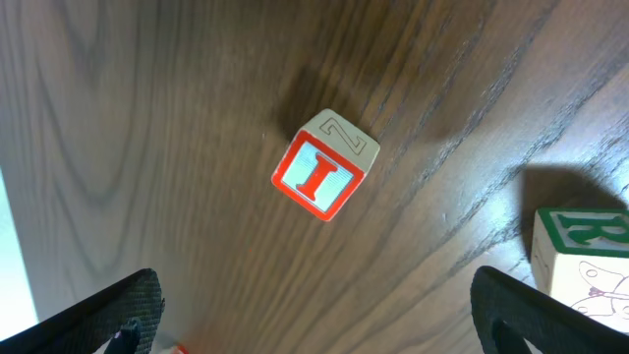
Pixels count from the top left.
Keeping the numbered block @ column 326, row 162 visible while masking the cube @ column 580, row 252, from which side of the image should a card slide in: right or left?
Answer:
right
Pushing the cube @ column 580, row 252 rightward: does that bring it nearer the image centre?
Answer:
no
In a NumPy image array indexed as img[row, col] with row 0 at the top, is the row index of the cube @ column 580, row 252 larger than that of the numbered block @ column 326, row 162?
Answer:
yes
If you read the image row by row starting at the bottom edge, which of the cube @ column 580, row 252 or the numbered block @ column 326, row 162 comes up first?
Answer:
the cube
